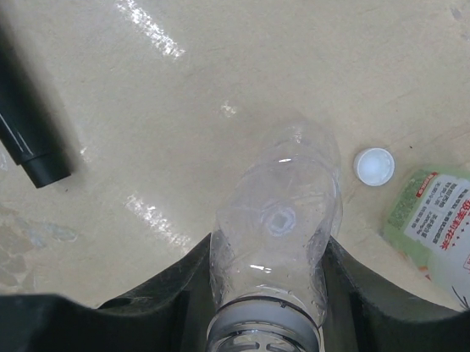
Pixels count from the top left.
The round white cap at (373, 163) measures 0.03 meters across.
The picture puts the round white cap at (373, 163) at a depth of 0.27 meters.
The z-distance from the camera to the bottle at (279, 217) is 0.13 meters.
